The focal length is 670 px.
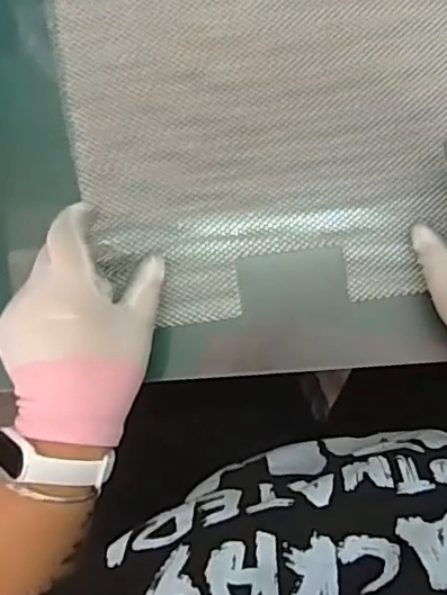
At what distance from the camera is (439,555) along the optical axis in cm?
28.1

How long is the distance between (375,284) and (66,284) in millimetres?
202

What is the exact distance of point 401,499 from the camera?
317 mm

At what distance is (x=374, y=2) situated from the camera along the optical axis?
0.469 metres

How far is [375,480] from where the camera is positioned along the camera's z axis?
328 millimetres

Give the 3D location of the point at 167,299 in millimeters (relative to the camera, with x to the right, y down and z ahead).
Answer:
(-37, 2, 465)

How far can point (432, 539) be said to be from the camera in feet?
0.947

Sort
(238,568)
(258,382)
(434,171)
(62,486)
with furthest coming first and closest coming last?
(258,382) → (434,171) → (62,486) → (238,568)

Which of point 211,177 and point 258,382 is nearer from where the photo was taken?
point 211,177

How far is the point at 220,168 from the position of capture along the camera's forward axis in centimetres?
47.2

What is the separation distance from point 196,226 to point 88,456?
0.167m

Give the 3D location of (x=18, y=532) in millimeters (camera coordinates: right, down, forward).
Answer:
(-122, 142, 417)

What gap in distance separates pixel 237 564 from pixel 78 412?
16.0 centimetres

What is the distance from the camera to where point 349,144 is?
46.9 centimetres

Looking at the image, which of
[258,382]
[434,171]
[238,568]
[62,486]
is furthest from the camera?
[258,382]

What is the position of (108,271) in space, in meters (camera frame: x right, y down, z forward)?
(-0.075, -0.017, 0.465)

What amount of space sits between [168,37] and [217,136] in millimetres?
71

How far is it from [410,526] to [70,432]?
21.0 cm

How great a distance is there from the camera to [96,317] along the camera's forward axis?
1.352 ft

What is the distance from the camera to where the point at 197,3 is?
1.535 ft

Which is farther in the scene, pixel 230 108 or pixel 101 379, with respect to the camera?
pixel 230 108

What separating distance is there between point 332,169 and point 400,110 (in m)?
0.062

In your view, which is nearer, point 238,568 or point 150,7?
point 238,568
